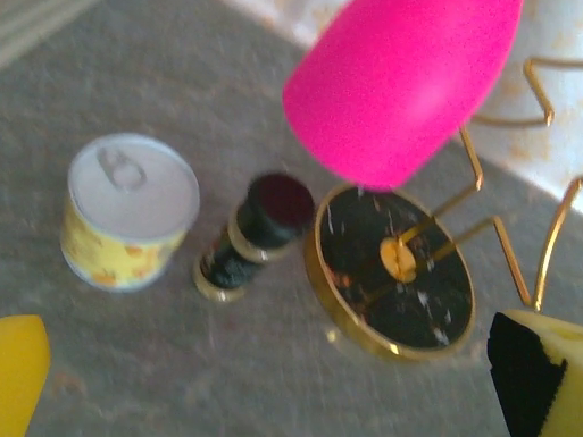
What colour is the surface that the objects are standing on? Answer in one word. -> Grey
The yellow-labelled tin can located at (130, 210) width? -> approximately 7.2 cm
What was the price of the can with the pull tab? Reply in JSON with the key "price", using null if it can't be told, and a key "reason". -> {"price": null, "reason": "The photo doesn't show what the can cost."}
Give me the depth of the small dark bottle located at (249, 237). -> approximately 24.6 cm
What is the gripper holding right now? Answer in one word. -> Nothing
